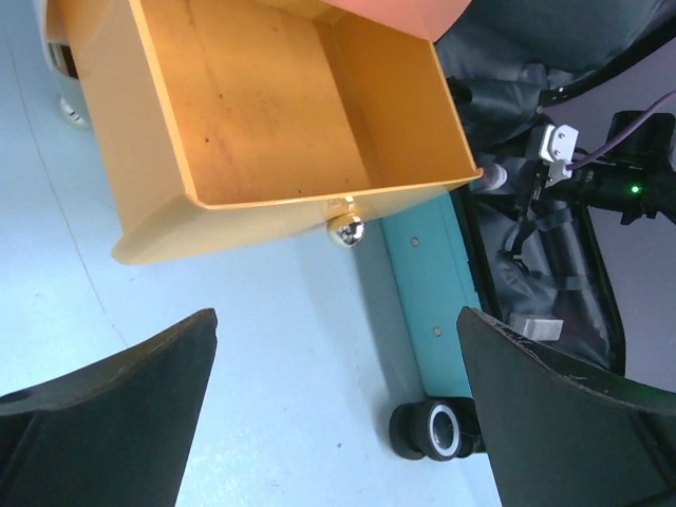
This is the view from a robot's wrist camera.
How far is point (423, 160) from where the picture was taken? Use a full sentence. Point (423, 160) has a depth from the camera of 308 mm.
Give me the range from the camera to point (593, 21). Use a full sentence. From where the picture was taken, point (593, 21) is about 416 mm away.
What's the z-distance of point (247, 412) from the camera? Use a full sentence. Point (247, 412) sits 312 mm from the camera.
Estimate the distance from the camera to point (258, 283). Use a full sentence. Measured from the camera, point (258, 283) is 346 mm away.
which is nearer, point (408, 394) or point (594, 270)
Use a full sentence. Of point (408, 394) and point (594, 270), the shallower in depth is point (408, 394).
Give me the range from the camera to point (380, 350). Use a full sentence. From the lens, point (380, 350) is about 429 mm away.
